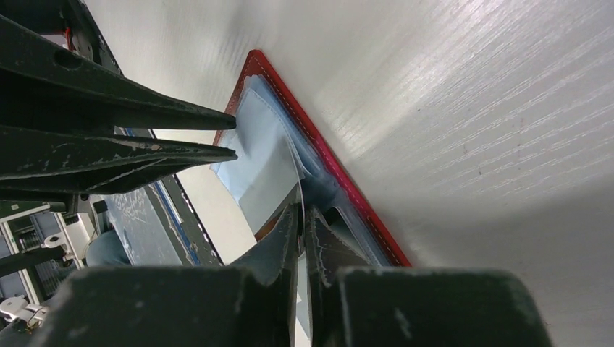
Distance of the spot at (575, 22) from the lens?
Approx. 7.2 centimeters.
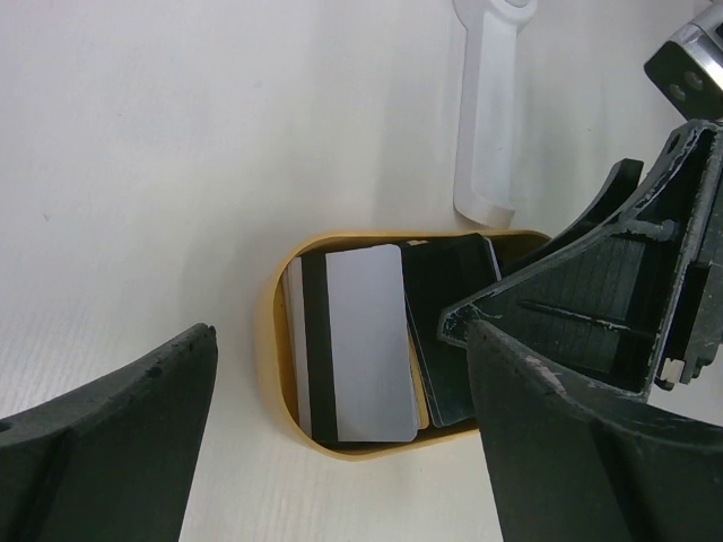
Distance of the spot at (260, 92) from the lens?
Approx. 27.6 centimeters.
